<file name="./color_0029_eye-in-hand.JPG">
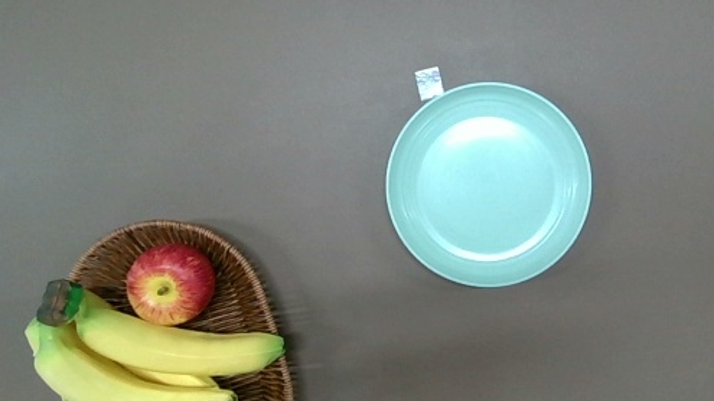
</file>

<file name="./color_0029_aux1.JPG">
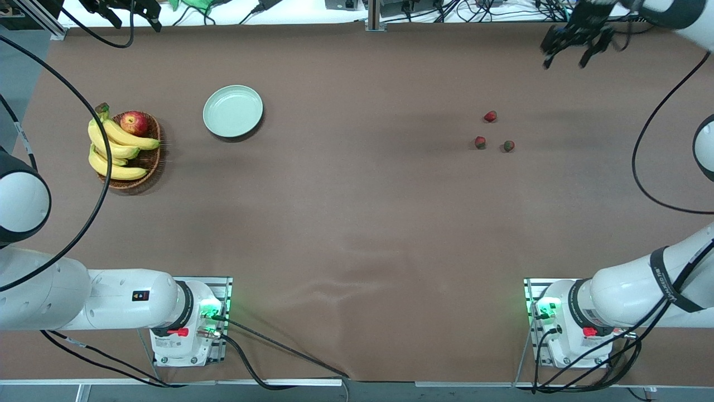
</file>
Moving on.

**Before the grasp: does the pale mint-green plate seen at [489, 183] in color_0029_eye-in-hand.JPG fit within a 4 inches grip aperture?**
no

